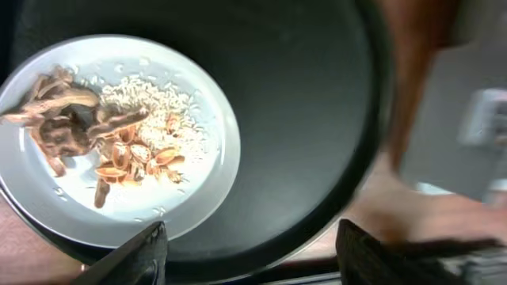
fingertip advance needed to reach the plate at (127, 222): 119 mm
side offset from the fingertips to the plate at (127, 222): 123 mm left
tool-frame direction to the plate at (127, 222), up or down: down
